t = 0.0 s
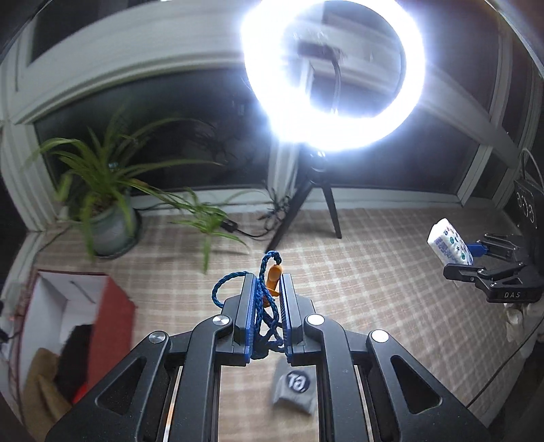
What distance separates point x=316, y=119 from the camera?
25.1 cm.
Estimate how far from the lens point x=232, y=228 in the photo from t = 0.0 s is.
43.7 cm.
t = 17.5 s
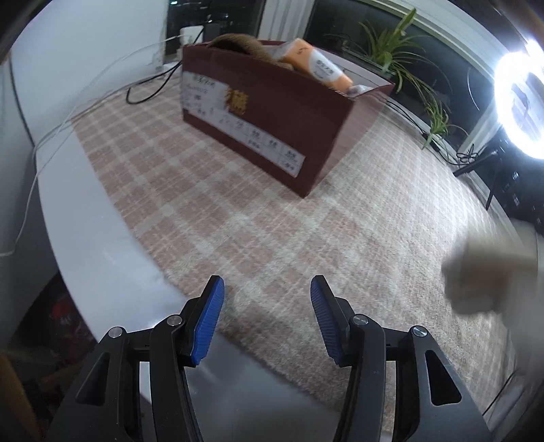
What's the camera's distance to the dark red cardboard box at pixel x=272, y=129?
16.4 cm.
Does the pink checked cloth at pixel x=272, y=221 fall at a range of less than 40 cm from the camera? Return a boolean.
True
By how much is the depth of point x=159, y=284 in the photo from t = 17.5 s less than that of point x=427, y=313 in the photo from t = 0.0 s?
18.8 cm.
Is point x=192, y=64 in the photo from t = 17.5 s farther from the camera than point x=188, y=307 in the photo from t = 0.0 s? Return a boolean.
False
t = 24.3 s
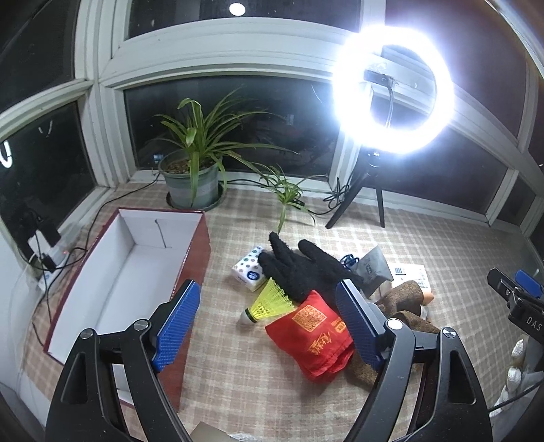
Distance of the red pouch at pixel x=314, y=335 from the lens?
25.2 cm.
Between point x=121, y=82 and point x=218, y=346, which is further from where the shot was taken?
Point x=121, y=82.
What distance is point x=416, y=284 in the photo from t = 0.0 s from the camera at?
36.6 cm.
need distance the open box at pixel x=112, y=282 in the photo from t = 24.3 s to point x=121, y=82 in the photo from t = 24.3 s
50.9 cm.
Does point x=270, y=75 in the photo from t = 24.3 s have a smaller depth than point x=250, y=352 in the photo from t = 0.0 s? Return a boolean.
False
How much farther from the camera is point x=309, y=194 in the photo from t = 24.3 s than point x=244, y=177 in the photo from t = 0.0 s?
9.7 cm.
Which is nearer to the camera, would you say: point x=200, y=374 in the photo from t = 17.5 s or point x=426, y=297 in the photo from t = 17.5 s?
Point x=200, y=374 in the photo from t = 17.5 s.
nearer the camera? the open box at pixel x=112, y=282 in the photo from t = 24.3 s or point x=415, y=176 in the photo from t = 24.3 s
The open box at pixel x=112, y=282 in the photo from t = 24.3 s.
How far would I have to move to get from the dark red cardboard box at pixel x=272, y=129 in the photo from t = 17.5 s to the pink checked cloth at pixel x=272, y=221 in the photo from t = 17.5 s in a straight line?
7.8 cm.
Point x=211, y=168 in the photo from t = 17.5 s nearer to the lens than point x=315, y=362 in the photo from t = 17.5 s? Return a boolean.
False
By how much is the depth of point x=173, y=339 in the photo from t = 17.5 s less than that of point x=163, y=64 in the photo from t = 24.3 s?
27.5 cm.
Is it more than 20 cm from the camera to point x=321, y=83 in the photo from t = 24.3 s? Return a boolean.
True
